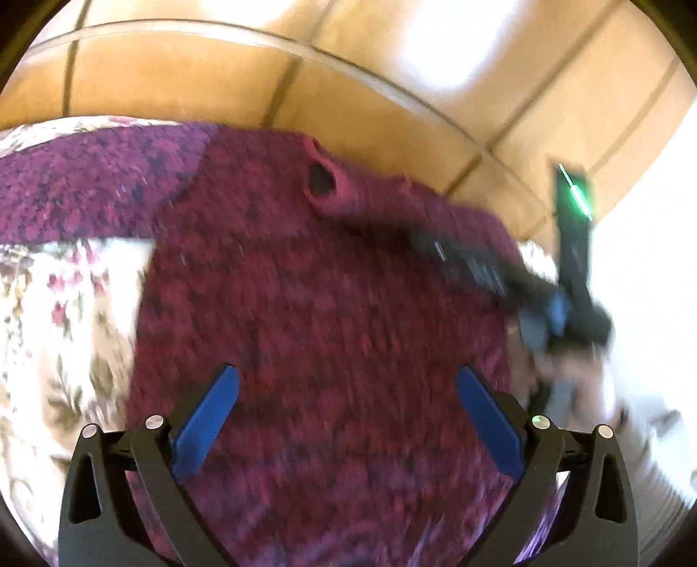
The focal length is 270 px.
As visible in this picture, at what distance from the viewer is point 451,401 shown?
0.666ft

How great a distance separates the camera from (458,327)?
9.93 inches

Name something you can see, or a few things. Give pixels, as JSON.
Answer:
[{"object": "bedspread", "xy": [52, 305]}, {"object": "bright white wall", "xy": [645, 283]}]

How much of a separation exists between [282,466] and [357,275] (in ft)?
0.52

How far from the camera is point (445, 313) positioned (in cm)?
25.5

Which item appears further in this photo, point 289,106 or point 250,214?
point 289,106

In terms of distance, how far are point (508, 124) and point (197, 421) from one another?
0.59 meters

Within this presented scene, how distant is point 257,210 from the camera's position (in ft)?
0.69

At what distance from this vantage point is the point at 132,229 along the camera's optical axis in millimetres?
151

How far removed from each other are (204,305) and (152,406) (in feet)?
0.23

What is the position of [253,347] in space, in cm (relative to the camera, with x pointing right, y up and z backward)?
(-5.8, -3.5, -15.3)

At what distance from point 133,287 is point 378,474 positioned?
0.21m

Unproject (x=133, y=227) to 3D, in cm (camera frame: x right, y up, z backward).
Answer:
(-16.5, 4.8, -15.1)

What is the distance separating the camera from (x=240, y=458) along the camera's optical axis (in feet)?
0.37

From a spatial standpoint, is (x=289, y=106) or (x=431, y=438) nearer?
(x=431, y=438)

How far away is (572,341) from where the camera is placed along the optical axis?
116 millimetres

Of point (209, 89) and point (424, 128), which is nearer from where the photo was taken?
point (209, 89)

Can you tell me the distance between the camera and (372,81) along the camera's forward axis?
305 mm
